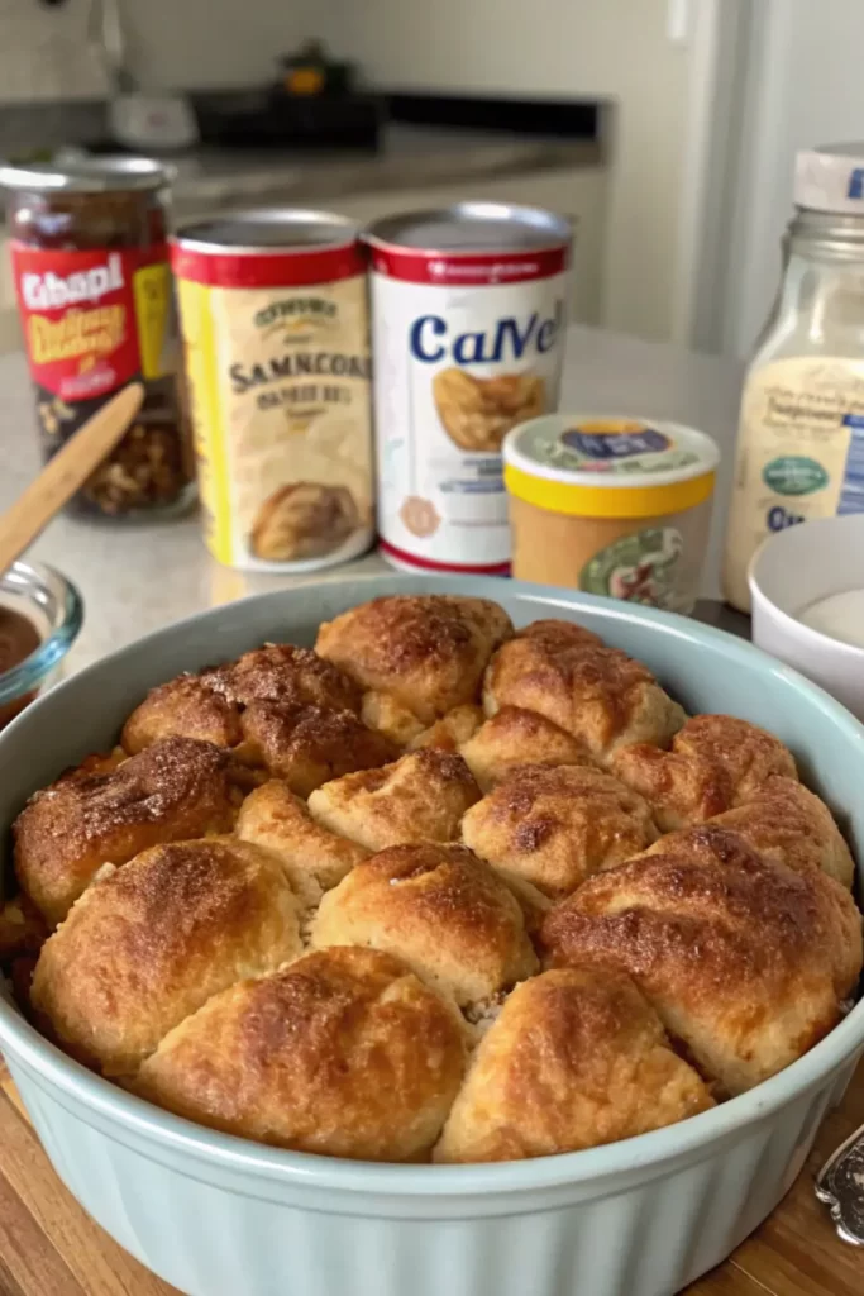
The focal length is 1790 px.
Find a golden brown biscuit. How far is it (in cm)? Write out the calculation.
Location: (318, 1061)
Opposite edges: (142, 1068), (463, 1056)
Size in pixels = √((463 - 142)² + (1068 - 1056)²) = 321 px
True size ≈ 7.8 cm
Distance from the camera = focal length × true size / size in pixels = 1790 × 7.8 / 321 = 43.5 cm
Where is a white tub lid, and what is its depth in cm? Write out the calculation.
Location: (609, 449)
Opposite edges: (505, 444), (717, 454)
Size in pixels = √((717 - 505)² + (454 - 444)²) = 212 px
True size ≈ 7.4 cm
Distance from the camera = focal length × true size / size in pixels = 1790 × 7.4 / 212 = 62.5 cm
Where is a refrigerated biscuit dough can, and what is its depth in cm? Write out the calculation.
Location: (462, 371)
Opposite edges: (433, 571), (485, 203)
Size in pixels = √((485 - 433)² + (571 - 203)²) = 372 px
True size ≈ 13.8 cm
Distance from the camera = focal length × true size / size in pixels = 1790 × 13.8 / 372 = 66.4 cm
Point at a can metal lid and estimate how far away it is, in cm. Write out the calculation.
Location: (472, 228)
Opposite edges: (366, 230), (571, 228)
Size in pixels = √((571 - 366)² + (230 - 228)²) = 205 px
True size ≈ 7.7 cm
Distance from the camera = focal length × true size / size in pixels = 1790 × 7.7 / 205 = 67.2 cm
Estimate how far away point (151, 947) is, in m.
0.45
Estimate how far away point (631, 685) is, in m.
0.53
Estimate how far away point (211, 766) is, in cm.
50.1
